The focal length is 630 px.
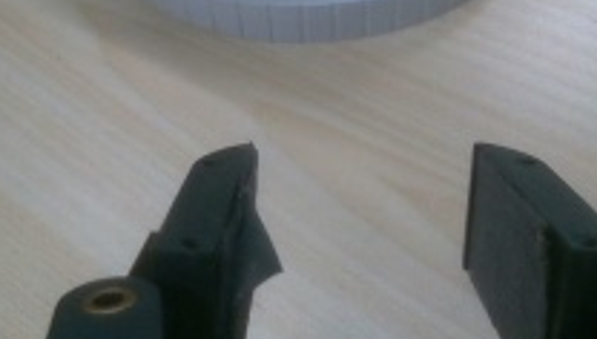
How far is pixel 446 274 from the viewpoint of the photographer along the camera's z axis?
0.158 metres

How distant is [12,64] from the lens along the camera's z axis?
0.691ft

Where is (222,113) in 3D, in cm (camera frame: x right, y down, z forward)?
(-2.3, -1.7, 19.3)

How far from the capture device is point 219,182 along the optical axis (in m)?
0.091

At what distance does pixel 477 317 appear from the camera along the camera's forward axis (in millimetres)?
151

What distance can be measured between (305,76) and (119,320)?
14.3 centimetres

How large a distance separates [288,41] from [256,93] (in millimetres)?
24

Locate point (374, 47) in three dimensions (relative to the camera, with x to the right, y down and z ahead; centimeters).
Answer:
(2.5, -4.1, 20.7)

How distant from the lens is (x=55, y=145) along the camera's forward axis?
19.0 centimetres

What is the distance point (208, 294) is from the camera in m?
0.074

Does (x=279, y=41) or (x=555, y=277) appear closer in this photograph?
(x=555, y=277)

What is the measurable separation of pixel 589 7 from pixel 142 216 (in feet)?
0.542

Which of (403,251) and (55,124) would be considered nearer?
(403,251)

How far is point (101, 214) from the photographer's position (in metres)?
0.174

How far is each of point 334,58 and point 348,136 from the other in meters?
0.033

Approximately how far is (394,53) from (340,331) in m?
0.097

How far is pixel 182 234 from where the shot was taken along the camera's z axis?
0.255ft

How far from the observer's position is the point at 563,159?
177 millimetres

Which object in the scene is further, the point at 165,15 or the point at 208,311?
the point at 165,15

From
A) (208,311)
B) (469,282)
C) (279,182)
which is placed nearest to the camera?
(208,311)

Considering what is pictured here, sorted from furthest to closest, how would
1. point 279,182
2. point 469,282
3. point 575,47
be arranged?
1. point 575,47
2. point 279,182
3. point 469,282

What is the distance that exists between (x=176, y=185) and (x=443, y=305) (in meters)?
0.080

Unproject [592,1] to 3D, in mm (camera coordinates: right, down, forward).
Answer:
(103, -59, 215)
